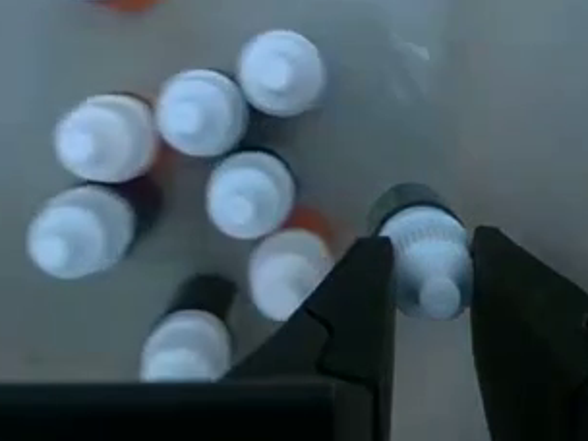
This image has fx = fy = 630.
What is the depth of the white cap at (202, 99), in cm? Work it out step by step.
Real size ≈ 1.8 cm
Opposite edges: (202, 70), (202, 155)
Size in the image = 155 - 70 = 85 px
Distance = focal length × real size / size in the image = 630 × 1.8 / 85 = 13.3 cm
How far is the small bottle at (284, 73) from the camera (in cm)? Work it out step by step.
Real size ≈ 1.7 cm
Opposite edges: (238, 73), (323, 73)
Size in the image = 323 - 238 = 85 px
Distance = focal length × real size / size in the image = 630 × 1.7 / 85 = 12.6 cm
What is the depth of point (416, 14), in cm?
13.6
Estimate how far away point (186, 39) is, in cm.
13.7
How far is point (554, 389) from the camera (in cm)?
6.5
